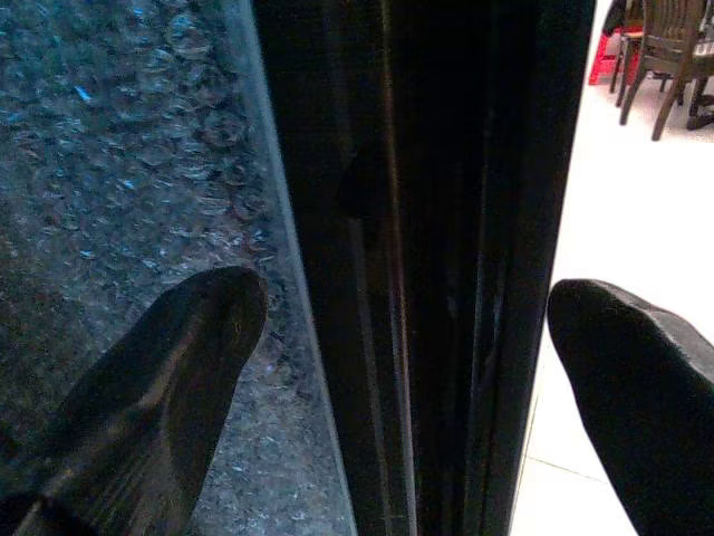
Report the depth difference of the spot at (395, 233) with respect to the spot at (686, 496). In centimetres, please. Roughly is fine.

About 4 centimeters.

Next: the spot at (358, 22) or the spot at (385, 402), which is closer to the camera?

The spot at (358, 22).

Check whether the distance from the camera to the spot at (453, 479) is below 40 centimeters. (yes/no)

Yes.

